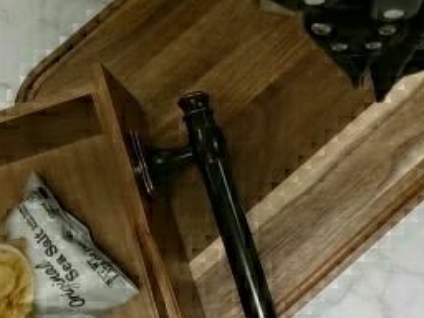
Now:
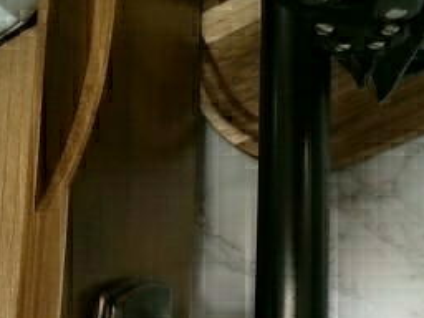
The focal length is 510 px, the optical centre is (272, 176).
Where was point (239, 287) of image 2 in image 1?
out of view
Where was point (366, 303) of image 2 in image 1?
out of view
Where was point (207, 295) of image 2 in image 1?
out of view
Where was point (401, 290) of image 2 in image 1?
out of view
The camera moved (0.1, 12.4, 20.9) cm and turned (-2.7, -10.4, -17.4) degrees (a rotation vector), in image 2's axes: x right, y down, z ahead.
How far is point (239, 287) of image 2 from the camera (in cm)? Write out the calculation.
Same point in image 1: out of view, so can't triangulate
Depth by eye ≈ 23.1 cm
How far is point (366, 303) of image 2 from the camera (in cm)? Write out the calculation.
Same point in image 1: out of view, so can't triangulate
Depth by eye ≈ 21.9 cm
